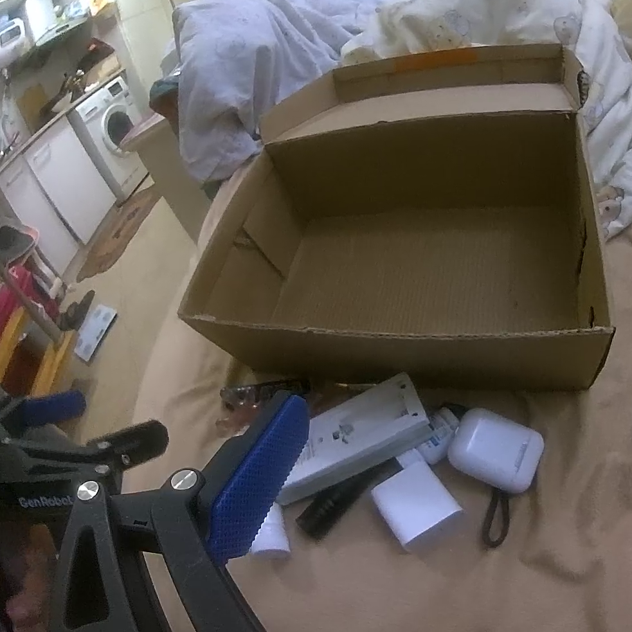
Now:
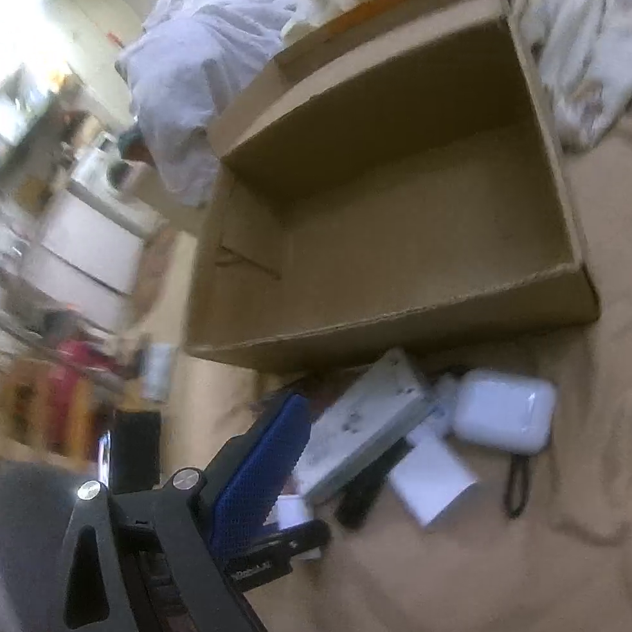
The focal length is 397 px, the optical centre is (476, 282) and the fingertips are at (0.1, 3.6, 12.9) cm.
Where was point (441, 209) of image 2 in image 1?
[461, 264]
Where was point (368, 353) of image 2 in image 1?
[369, 370]
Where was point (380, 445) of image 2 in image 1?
[370, 459]
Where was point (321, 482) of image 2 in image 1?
[294, 484]
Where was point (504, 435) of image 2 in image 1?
[496, 471]
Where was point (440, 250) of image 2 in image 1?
[454, 298]
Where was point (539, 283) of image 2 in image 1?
[569, 337]
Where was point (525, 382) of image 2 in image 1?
[520, 429]
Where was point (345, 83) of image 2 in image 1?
[405, 121]
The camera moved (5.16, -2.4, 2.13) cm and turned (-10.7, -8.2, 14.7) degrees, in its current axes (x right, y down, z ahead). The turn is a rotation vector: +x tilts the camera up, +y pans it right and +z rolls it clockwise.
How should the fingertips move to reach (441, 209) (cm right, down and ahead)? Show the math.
Same point in image 1: (461, 264)
Lens distortion: small
Without the rotation = (461, 264) rotated by (10.7, 8.2, -14.7) degrees = (504, 186)
Parallax in x = 504 - 441 = 63 px
Pixels from centre = 504 - 476 = 28 px
Depth = (focal length * move right - pixels from centre * move ahead) / parallax = (397 * 5.16 - 28 * 2.13) / 63 = (2048.52 - 59.64) / 63 = 1988.88 / 63 = 31.6 cm
Right of the camera = (x - centre x) * depth / focal length = (441 - 476) * 31.6 / 397 = -2.8 cm
Down from the camera = (y - centre y) * depth / focal length = (209 - 282) * 31.6 / 397 = -5.8 cm
Offset = (right, down, depth) - fingertips = (-2.8, -5.8, 31.6) - (0.1, 3.6, 12.9) = (-2.9, -9.4, 18.7) cm
Is that point where the fingertips would close? no
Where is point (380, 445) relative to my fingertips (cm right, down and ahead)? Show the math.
Same point in image 1: (370, 459)
Lens distortion: large, but it mostly cancels out here
Without the rotation = (370, 459) rotated by (10.7, 8.2, -14.7) degrees = (468, 386)
Parallax in x = 468 - 380 = 88 px
Pixels from centre = 468 - 476 = -8 px
Depth = (focal length * move right - pixels from centre * move ahead) / parallax = (397 * 5.16 - (-8) * 2.13) / 88 = (2048.52 - (-17.04)) / 88 = 2065.56 / 88 = 23.5 cm
Right of the camera: about -6.2 cm
Down from the camera: about 10.4 cm
Offset = (right, down, depth) - fingertips = (-6.2, 10.4, 23.5) - (0.1, 3.6, 12.9) = (-6.3, 6.8, 10.6) cm
Is that point where the fingertips would close? no
